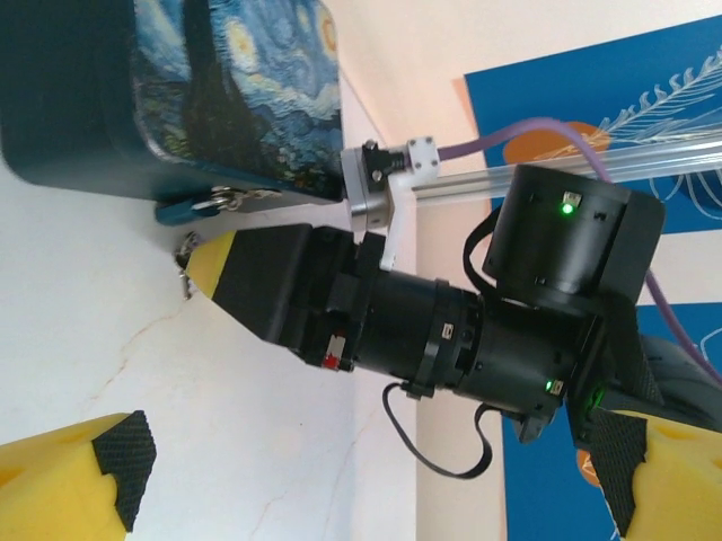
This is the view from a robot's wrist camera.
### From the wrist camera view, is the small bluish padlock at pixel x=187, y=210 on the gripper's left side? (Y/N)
Y

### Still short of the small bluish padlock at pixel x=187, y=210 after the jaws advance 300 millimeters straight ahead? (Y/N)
N

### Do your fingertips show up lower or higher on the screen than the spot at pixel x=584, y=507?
higher

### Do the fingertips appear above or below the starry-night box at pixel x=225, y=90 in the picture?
below

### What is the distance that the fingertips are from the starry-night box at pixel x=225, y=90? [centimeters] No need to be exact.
15

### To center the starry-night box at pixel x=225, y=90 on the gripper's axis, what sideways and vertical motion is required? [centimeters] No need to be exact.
left: 6; up: 6

